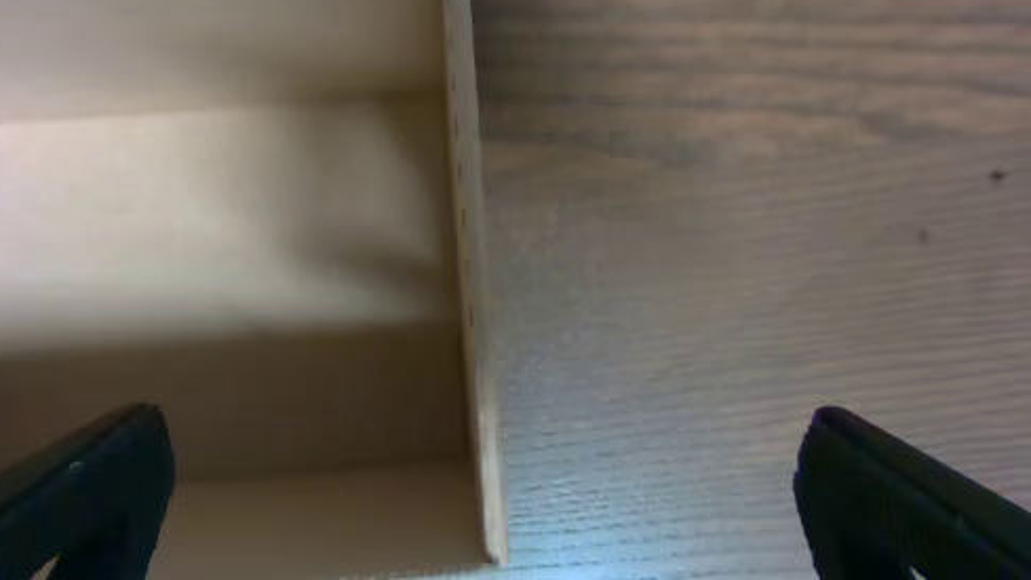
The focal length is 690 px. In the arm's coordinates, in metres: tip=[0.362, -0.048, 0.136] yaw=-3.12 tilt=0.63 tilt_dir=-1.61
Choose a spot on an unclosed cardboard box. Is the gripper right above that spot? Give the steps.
Unclosed cardboard box: pixel (140, 129)
Spot straight below the gripper: (464, 404)
Offset right in the image ≈ -0.116 m
Offset up in the image ≈ 0.085 m
Image right, in the arm's axes = (cos(yaw), sin(yaw)) = (cos(-3.12), sin(-3.12)) = (-1.000, -0.022)
Image up, in the arm's axes = (-sin(yaw), cos(yaw)) = (0.022, -1.000)
Move = offset right × image right + offset up × image up = -0.116 × (-1.000, -0.022) + 0.085 × (0.022, -1.000) = (0.118, -0.082) m
Goal = tip + move = (0.362, -0.048) + (0.118, -0.082) = (0.480, -0.130) m
Distance to move = √(0.118² + (-0.082)²) = 0.144 m
Lined up (within 0.02 m)? 0.144 ≥ 0.02, so no
